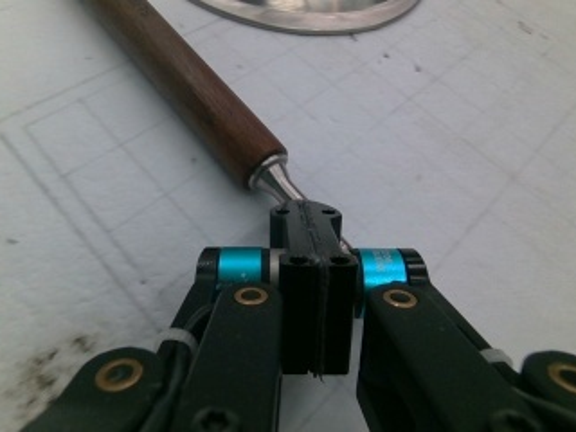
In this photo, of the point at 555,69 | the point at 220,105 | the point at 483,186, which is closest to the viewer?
the point at 220,105

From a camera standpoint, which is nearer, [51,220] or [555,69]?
[51,220]

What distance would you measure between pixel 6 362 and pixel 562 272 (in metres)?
0.16

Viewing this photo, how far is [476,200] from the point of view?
0.14 m

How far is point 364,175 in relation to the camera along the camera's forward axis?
13.2cm

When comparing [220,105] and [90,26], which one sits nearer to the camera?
[220,105]

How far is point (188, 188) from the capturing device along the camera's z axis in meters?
0.12

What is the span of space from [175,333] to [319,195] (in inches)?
2.83

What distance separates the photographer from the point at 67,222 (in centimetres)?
10.5

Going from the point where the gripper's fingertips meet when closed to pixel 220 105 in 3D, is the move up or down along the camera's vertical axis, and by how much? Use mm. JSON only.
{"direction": "up", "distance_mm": 40}

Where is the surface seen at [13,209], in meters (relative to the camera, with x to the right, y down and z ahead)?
(-0.076, -0.002, 0.104)

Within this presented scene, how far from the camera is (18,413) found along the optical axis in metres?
0.08

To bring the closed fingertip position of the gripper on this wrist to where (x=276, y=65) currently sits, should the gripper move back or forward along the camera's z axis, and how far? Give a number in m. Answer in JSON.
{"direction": "forward", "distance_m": 0.037}

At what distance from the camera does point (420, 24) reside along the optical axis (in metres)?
0.18

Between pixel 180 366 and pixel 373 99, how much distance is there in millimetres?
124

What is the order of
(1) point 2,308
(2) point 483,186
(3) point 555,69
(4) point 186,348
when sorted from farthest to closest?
(3) point 555,69 > (2) point 483,186 > (1) point 2,308 > (4) point 186,348

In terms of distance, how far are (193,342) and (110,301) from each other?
4.4 centimetres

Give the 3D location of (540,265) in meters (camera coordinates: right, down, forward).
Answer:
(0.080, 0.016, 0.128)

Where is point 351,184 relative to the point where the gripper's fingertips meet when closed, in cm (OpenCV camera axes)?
(1.8, -1.8, 1.5)

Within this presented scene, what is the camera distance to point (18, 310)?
0.09 m

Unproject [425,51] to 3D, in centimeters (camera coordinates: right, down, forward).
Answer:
(5.9, -7.1, 17.2)

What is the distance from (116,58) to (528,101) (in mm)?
165

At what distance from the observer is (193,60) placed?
0.12 metres

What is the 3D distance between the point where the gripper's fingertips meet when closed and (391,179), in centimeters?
4.2

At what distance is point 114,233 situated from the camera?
0.348 feet

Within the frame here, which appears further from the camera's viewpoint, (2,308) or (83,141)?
(83,141)

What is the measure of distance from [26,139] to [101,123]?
0.02m
